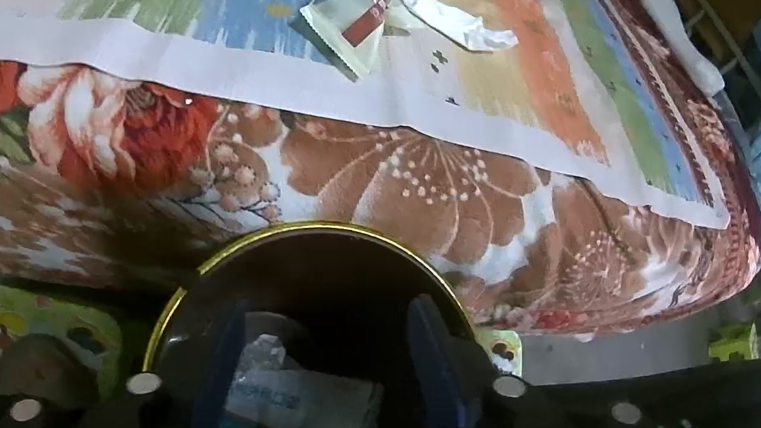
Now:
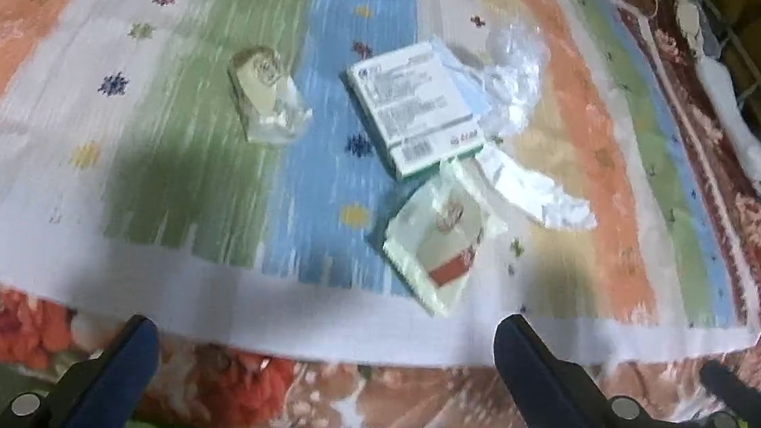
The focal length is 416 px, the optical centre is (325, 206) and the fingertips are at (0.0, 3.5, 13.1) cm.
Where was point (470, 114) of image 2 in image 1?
out of view
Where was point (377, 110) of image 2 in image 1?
out of view
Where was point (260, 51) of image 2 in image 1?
out of view
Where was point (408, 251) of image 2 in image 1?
[323, 17]
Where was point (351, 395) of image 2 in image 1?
[274, 142]
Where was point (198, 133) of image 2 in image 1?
out of view
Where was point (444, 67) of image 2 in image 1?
out of view
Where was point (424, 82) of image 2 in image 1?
out of view
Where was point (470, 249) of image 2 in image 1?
[378, 4]
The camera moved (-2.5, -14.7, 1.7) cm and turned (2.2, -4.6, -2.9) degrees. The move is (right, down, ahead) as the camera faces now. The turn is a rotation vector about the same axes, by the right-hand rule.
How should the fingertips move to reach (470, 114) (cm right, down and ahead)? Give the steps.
Match in image 1: out of view, so can't triangulate
Estimated depth ≈ 29.2 cm
Right of the camera ≈ 10.8 cm
Down from the camera ≈ -6.9 cm
From the fingertips = (right, down, depth) - fingertips = (10.8, -6.9, 29.2) - (0.0, 3.5, 13.1) = (10.8, -10.4, 16.1) cm
Between the fingers? no
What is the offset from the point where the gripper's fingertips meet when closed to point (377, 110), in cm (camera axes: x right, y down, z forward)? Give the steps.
Match in image 1: out of view, so can't triangulate
Estimated depth ≈ 30.1 cm
Right of the camera ≈ 3.8 cm
Down from the camera ≈ -7.1 cm
From the fingertips = (right, down, depth) - fingertips = (3.8, -7.1, 30.1) - (0.0, 3.5, 13.1) = (3.8, -10.6, 17.0) cm
Between the fingers? no
